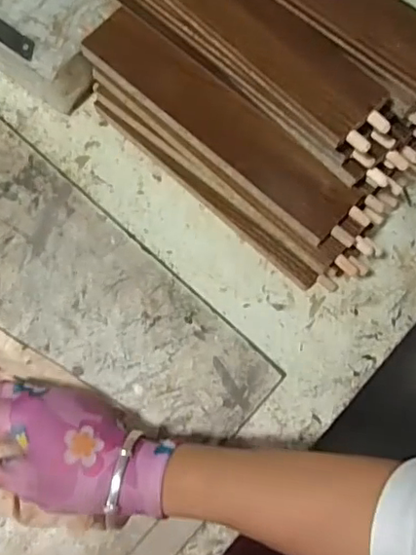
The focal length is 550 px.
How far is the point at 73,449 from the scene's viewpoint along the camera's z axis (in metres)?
0.350

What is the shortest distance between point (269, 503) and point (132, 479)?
84 mm

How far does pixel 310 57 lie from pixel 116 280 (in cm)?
22.7

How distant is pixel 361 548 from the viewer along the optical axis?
1.031 feet

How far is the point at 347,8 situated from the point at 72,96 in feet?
0.820

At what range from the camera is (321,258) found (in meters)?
0.424

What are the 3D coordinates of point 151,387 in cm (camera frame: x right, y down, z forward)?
(-4.6, 8.7, 44.2)

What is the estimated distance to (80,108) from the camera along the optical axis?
51.5 centimetres

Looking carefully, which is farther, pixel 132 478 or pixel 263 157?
pixel 263 157

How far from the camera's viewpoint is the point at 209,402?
439 millimetres

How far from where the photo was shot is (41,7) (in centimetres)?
47.3

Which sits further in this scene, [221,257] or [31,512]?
[221,257]

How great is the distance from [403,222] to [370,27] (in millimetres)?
176

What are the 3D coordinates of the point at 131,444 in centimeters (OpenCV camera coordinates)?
(-5.1, 10.8, 36.2)

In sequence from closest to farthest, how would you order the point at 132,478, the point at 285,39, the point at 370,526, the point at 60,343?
the point at 370,526
the point at 132,478
the point at 285,39
the point at 60,343

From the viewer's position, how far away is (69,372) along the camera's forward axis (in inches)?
17.41

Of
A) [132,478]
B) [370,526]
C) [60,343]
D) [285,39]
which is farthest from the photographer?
[60,343]

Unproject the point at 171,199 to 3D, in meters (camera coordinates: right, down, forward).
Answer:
(-0.034, -0.071, 0.498)

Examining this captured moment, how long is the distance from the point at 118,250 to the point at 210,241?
0.269 ft

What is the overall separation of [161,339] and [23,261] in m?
0.136

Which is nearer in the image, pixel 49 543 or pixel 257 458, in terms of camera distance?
pixel 257 458

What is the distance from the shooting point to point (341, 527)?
1.046 ft

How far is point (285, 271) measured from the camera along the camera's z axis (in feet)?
1.560
